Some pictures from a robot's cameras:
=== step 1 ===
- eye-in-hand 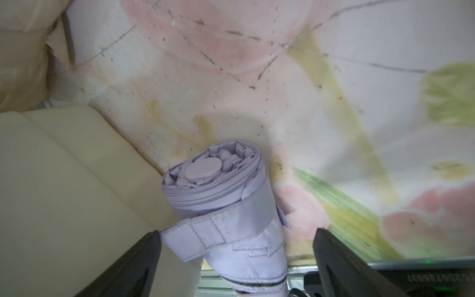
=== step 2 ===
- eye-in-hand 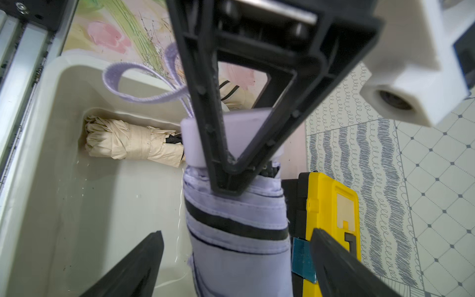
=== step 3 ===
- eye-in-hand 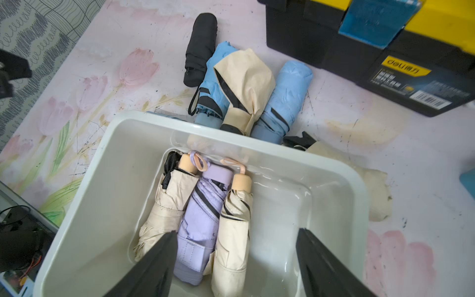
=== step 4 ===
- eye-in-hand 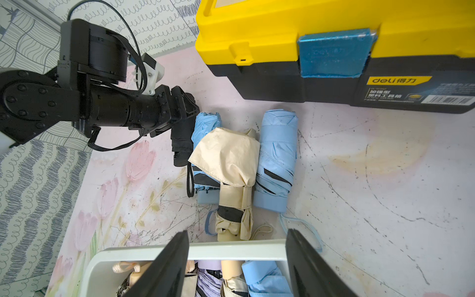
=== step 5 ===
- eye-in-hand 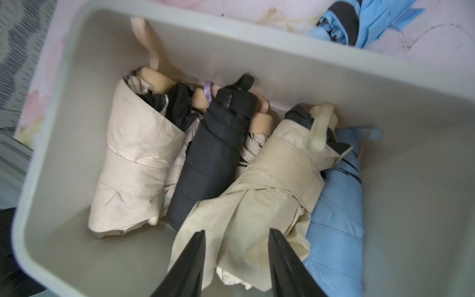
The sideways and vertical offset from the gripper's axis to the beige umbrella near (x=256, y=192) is 0.6 in to the right and 0.0 in up.
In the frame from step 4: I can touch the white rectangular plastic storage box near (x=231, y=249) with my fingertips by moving 0.2 in to the left, 2.3 in down and 1.3 in forward.
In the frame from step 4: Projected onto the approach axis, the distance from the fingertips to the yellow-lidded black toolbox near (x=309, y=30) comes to 5.4 in.
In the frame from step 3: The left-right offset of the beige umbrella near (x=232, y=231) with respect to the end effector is 0.2 in to the left.
